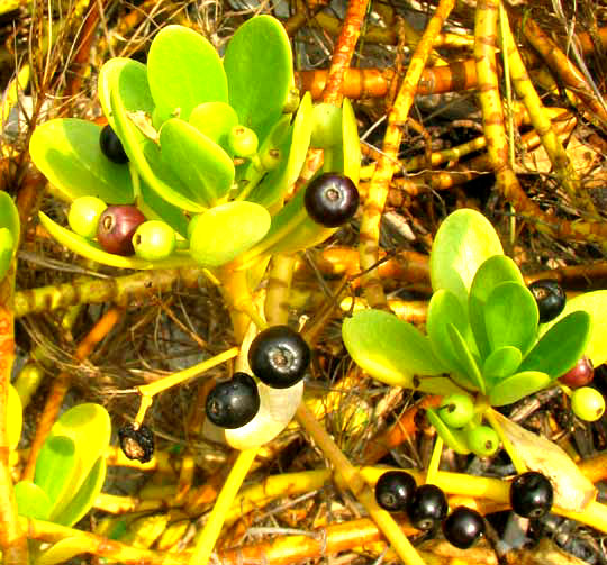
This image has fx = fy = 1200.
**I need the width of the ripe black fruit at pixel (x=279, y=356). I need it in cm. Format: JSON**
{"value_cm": 1.5}

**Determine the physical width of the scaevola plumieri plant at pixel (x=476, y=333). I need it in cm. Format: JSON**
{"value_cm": 7.0}

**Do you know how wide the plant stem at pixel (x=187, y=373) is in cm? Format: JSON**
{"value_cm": 0.3}

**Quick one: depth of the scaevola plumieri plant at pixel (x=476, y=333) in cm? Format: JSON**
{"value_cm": 33.4}

